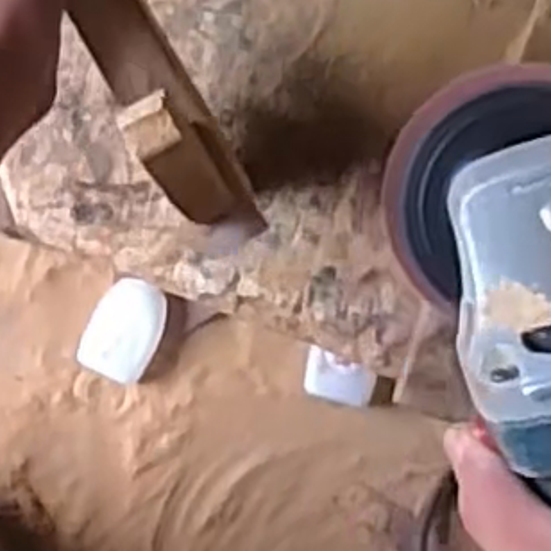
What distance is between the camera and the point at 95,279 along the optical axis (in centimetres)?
75.7

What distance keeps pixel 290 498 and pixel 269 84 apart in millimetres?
278

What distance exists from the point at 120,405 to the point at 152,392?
0.072ft

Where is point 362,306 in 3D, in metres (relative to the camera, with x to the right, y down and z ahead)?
(0.044, 0.016, 0.607)

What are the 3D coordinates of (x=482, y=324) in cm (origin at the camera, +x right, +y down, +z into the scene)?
(5.9, 1.4, 34.2)

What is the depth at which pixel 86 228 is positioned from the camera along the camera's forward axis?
1.972 feet

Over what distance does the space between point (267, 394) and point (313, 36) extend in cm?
24.7

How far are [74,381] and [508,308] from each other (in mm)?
456

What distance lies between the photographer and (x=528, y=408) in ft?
1.072

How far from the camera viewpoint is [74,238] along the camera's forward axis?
0.601 metres

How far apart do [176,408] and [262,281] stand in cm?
17.7

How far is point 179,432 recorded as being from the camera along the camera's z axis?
75.1cm

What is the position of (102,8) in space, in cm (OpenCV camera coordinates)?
(-6.1, -9.5, 40.5)

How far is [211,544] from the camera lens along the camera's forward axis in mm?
748

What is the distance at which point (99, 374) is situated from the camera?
74.4 cm

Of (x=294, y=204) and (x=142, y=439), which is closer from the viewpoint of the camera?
(x=294, y=204)

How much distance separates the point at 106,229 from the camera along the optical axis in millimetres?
601

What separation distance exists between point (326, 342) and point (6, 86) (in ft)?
0.920

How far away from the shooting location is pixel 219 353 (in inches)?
29.68

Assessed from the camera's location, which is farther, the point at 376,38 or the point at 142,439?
the point at 142,439
